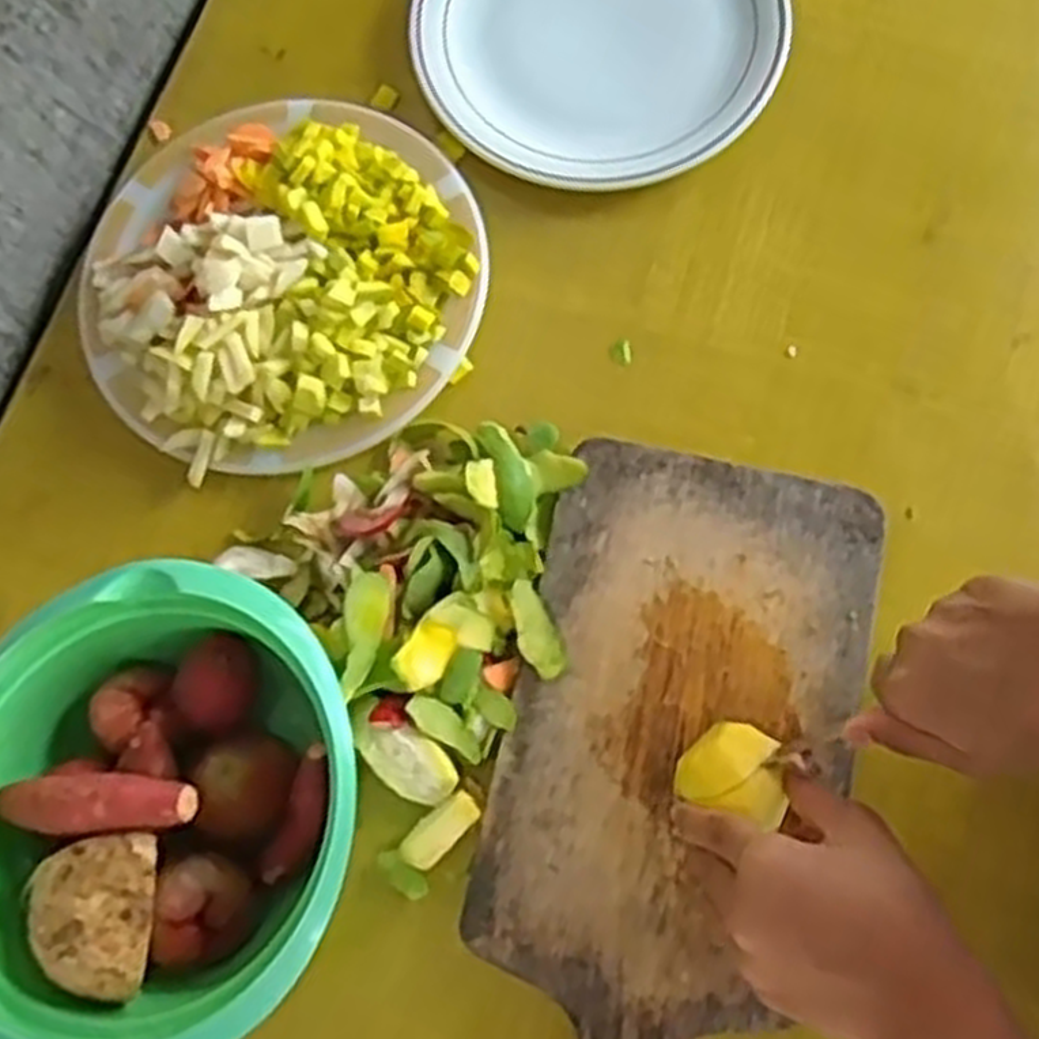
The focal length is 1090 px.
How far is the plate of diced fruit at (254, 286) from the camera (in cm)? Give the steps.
Edge pixels: (78, 291), (488, 291)
True size ≈ 22.8 cm
Size in pixels = 488 - 78 = 410 px
Depth = focal length × true size / size in pixels = 1090 × 22.8 / 410 = 60.6 cm
